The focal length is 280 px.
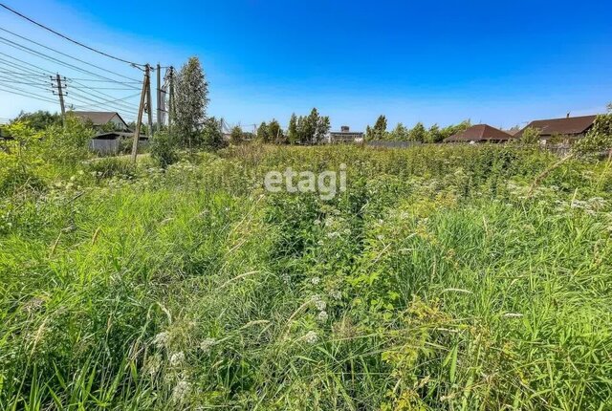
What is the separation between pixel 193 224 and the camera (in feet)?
9.81

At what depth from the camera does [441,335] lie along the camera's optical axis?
4.56 ft

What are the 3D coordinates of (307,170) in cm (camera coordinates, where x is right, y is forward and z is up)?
(3, 599, 74)

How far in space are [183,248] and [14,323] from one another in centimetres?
118

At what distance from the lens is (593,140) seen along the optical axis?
539 centimetres

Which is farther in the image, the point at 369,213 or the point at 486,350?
the point at 369,213

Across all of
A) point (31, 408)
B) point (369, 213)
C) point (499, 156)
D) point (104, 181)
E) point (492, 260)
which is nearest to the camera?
point (31, 408)

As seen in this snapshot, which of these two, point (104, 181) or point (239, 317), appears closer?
point (239, 317)

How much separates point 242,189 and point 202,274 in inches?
99.9

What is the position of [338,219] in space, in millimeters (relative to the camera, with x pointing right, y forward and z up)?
(298, 2613, -129)

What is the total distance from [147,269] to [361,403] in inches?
64.1

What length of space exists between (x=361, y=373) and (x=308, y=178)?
11.7ft

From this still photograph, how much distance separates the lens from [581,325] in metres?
1.44

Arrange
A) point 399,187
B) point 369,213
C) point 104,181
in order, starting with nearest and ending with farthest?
point 369,213
point 399,187
point 104,181

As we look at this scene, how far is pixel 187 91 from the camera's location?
20500mm

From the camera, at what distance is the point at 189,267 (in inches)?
89.2

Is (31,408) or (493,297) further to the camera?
(493,297)

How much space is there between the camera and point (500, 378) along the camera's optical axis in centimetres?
105

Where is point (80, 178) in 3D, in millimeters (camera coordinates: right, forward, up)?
(-3735, 4656, 452)

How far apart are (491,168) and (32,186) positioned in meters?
7.75

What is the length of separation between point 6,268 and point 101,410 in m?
1.33

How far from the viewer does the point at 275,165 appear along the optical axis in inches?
285

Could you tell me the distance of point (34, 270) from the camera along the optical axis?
69.3 inches
